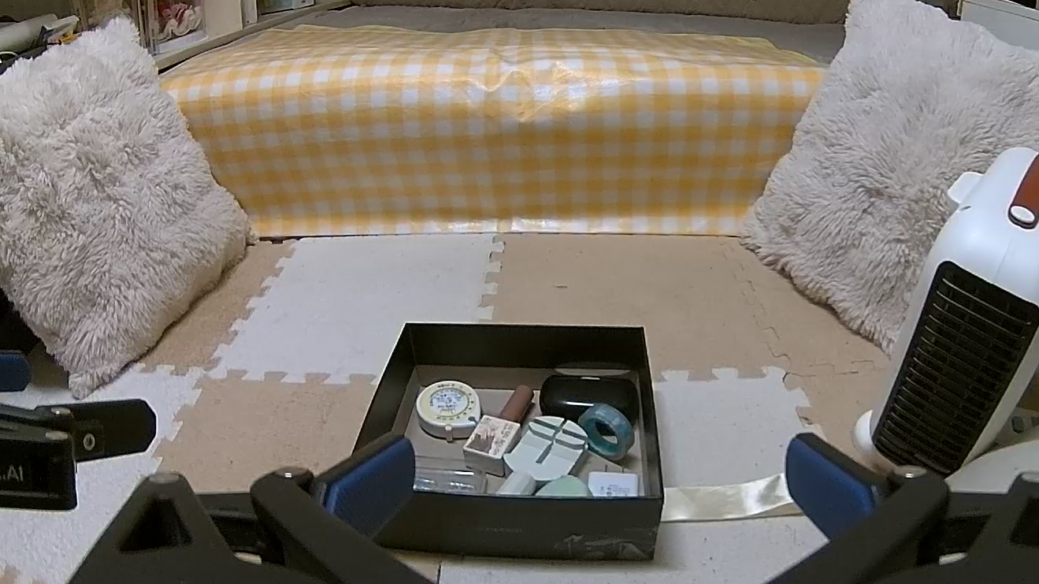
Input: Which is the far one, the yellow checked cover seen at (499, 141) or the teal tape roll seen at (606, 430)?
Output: The yellow checked cover.
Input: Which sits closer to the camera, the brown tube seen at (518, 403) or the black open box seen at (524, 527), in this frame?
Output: The black open box.
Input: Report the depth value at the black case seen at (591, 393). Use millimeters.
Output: 460 millimeters.
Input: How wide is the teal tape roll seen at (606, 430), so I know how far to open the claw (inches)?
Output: 1.7 inches.
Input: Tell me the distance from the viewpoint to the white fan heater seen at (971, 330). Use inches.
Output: 11.9 inches.
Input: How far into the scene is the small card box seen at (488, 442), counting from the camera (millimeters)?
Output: 417 millimeters.
